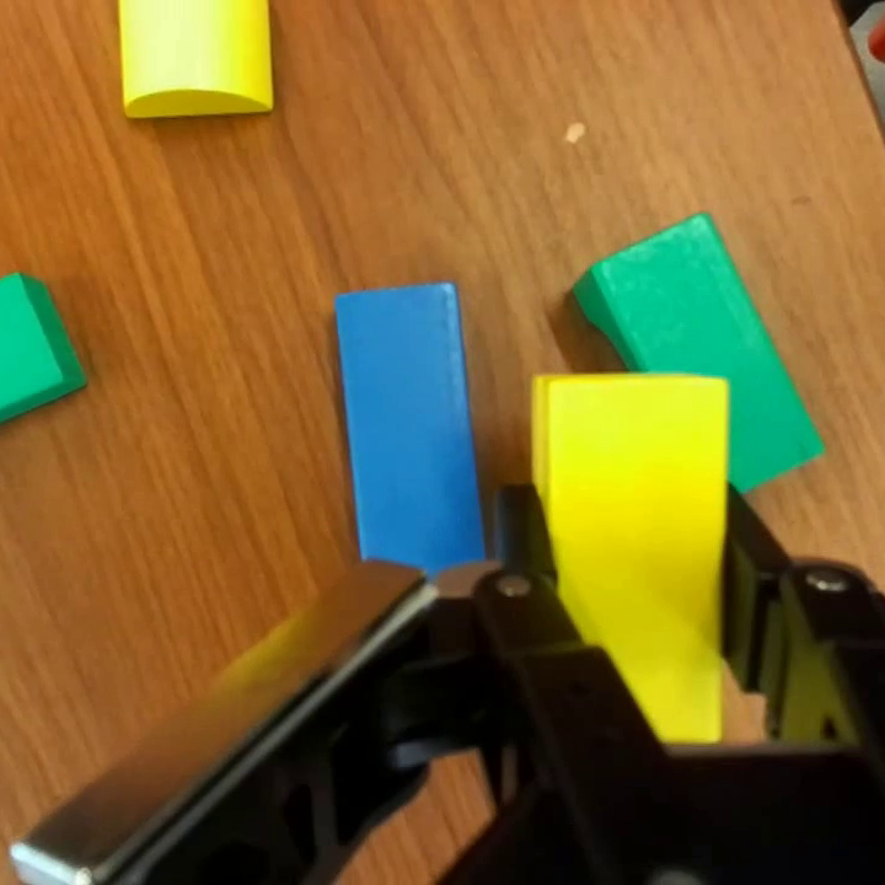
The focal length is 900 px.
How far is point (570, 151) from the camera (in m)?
0.230
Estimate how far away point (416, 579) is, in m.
0.123
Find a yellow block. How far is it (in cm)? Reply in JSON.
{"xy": [194, 41], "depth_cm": 21.0}
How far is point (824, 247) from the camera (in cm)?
23.1
